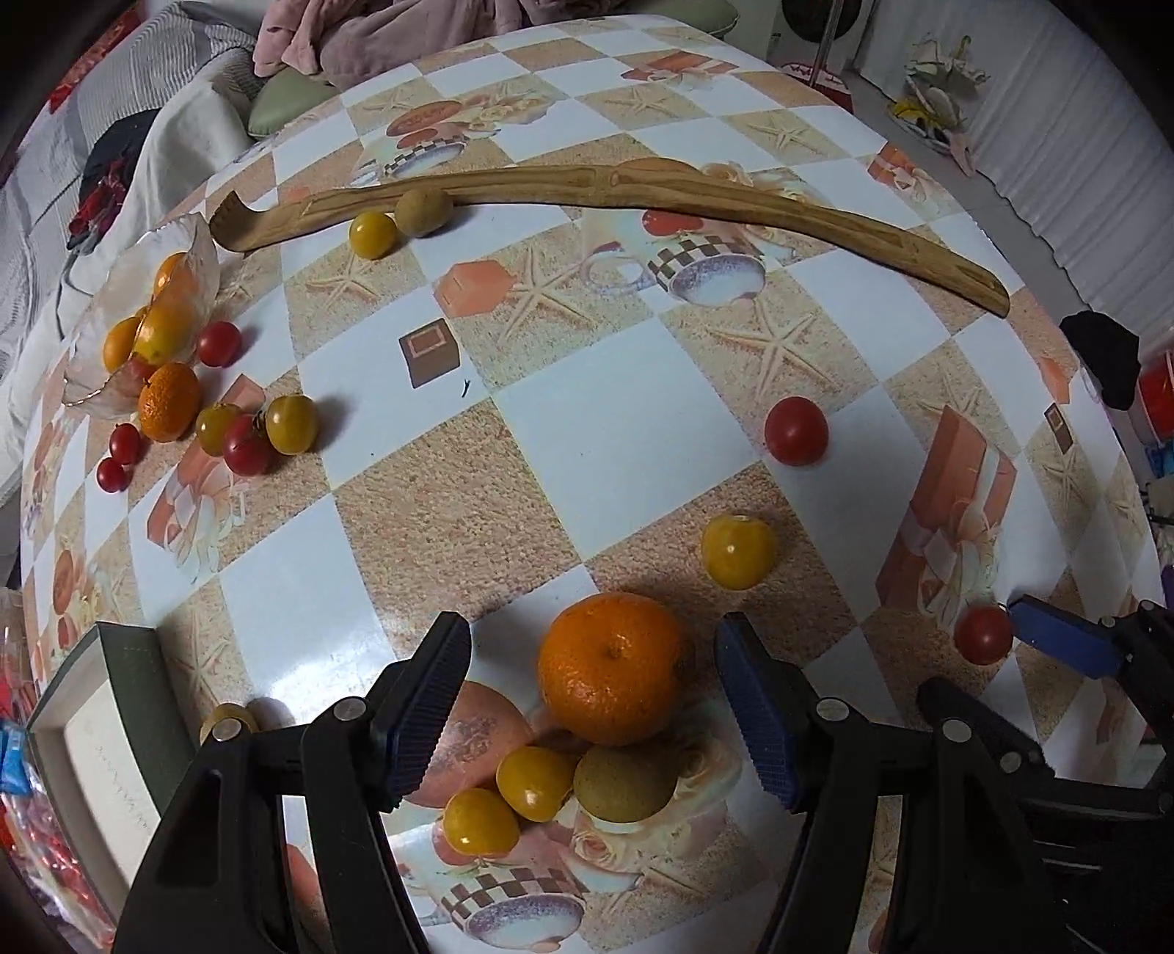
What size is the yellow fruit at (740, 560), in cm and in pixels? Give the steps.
True size: about 2.1 cm
Opposite edges: (740, 514), (740, 591)
Size in pixels = 591 - 514 = 77 px
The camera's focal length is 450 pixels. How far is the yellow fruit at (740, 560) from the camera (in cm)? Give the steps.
Depth = focal length * true size / size in pixels = 450 * 2.1 / 77 = 12.3 cm
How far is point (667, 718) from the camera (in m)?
0.100
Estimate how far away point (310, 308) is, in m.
0.162
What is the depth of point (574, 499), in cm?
13.7
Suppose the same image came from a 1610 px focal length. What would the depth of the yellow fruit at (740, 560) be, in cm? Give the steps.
Depth = focal length * true size / size in pixels = 1610 * 2.1 / 77 = 43.9 cm
